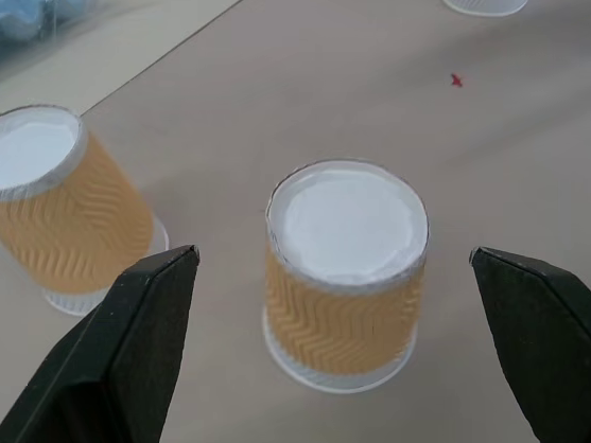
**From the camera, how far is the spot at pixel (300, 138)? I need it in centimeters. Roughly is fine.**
Approx. 28 centimeters.

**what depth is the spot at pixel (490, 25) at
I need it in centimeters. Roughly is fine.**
Approx. 34 centimeters.

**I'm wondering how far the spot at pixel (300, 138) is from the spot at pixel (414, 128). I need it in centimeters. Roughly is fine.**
Approx. 7 centimeters.

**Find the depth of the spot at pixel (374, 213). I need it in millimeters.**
Approx. 138 millimeters.

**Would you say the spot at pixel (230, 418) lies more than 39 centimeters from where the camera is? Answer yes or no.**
No.

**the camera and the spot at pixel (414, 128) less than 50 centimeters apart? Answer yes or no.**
Yes.

